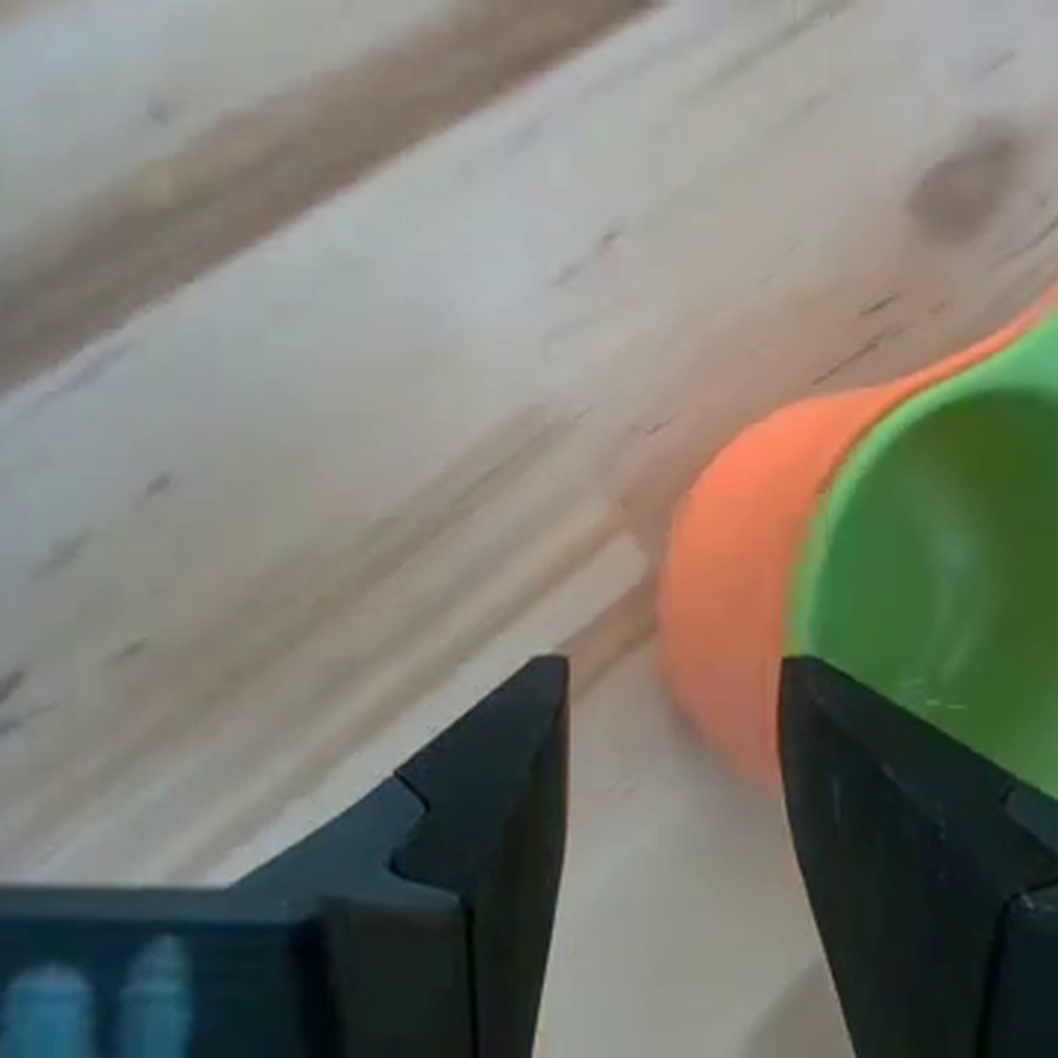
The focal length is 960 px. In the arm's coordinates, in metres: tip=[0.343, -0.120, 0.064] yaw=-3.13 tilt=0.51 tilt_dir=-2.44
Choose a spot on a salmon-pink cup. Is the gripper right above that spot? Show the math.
Salmon-pink cup: at (727, 603)
Going straight down, the gripper lands at: (499, 629)
Offset right in the image ≈ 0.027 m
Offset up in the image ≈ 0.007 m
Image right, in the arm's axes = (cos(yaw), sin(yaw)) = (cos(-3.13), sin(-3.13)) = (-1.000, -0.012)
Image up, in the arm's axes = (-sin(yaw), cos(yaw)) = (0.012, -1.000)
Move = offset right * image right + offset up * image up = 0.027 * (-1.000, -0.012) + 0.007 * (0.012, -1.000) = (-0.027, -0.007) m
Goal = tip + move = (0.343, -0.120) + (-0.027, -0.007) = (0.316, -0.127) m
Length of the move = sqrt((-0.027)^2 + (-0.007)^2) = 0.028 m
Lined up (within 0.02 m)? 0.028 >= 0.02, so no
